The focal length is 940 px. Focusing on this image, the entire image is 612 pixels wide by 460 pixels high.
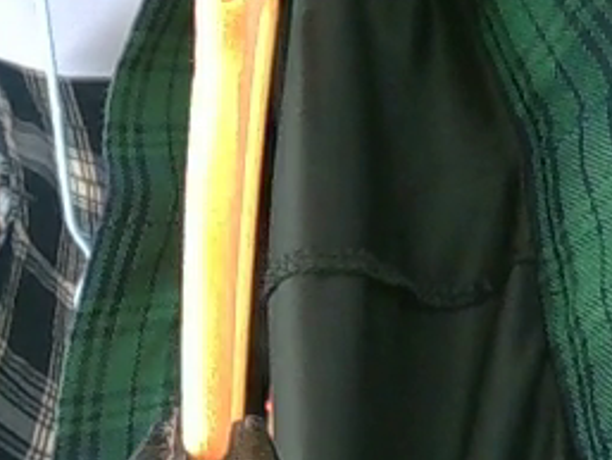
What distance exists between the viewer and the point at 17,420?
51.5 centimetres

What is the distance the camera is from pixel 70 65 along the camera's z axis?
0.766 meters

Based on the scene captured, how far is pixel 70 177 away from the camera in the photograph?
0.675 metres

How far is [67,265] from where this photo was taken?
2.025 feet
